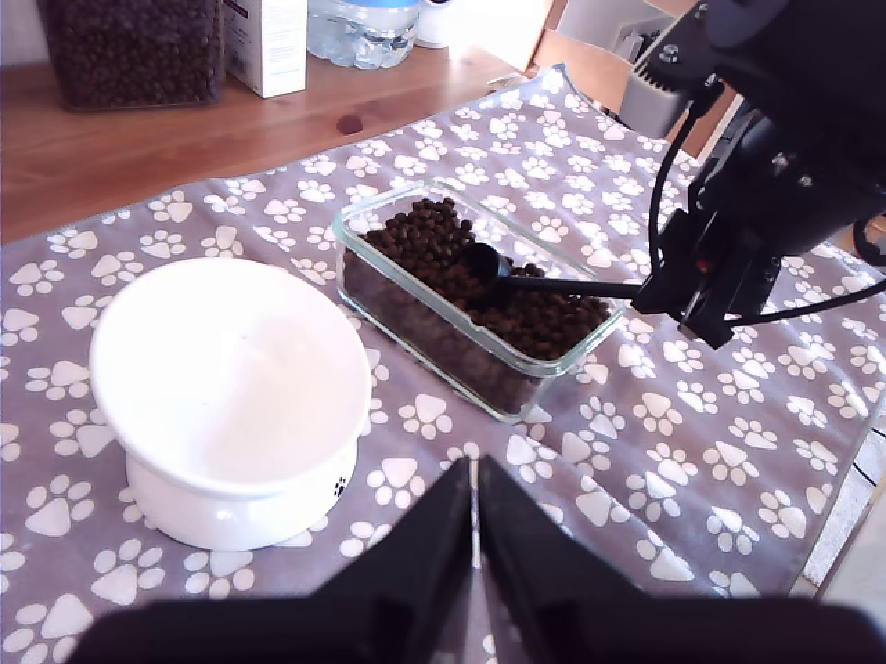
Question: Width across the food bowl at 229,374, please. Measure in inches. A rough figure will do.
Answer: 5 in

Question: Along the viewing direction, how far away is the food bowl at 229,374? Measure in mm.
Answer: 335 mm

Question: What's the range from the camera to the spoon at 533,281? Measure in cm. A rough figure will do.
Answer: 43 cm

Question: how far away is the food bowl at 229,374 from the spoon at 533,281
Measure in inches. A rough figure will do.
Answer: 8 in

